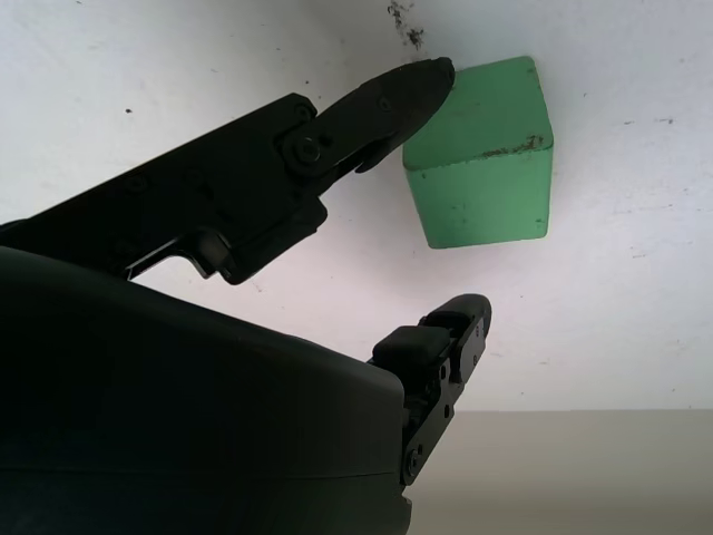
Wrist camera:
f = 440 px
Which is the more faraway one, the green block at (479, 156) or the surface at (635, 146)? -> The surface at (635, 146)
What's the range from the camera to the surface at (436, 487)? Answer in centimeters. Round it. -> Around 66 cm
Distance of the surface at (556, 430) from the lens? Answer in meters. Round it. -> Around 0.62 m
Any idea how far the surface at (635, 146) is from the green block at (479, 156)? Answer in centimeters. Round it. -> Around 10 cm
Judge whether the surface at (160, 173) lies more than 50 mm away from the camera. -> Yes
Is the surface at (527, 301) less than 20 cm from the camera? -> No
